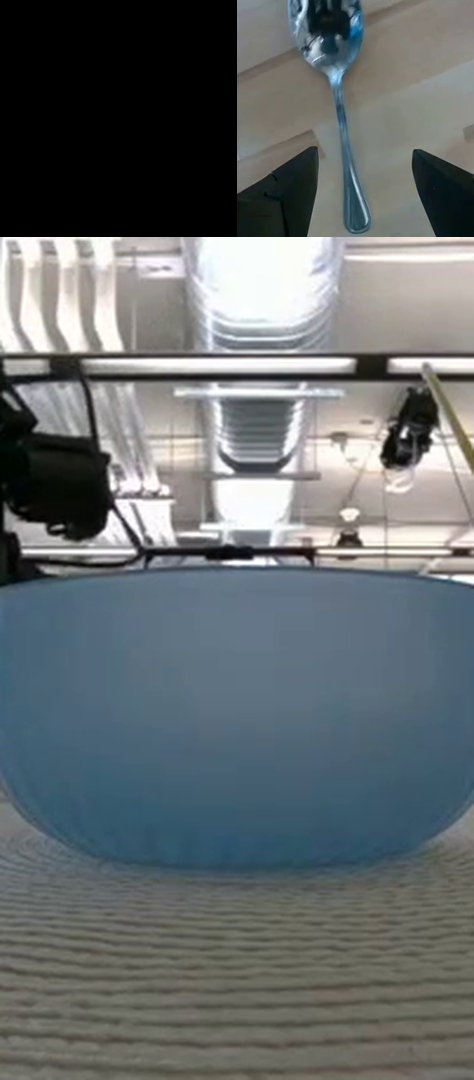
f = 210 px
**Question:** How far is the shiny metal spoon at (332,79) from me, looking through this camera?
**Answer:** 13.4 cm

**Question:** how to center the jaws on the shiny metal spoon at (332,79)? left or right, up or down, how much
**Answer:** left: 2.0 cm / up: 3.5 cm

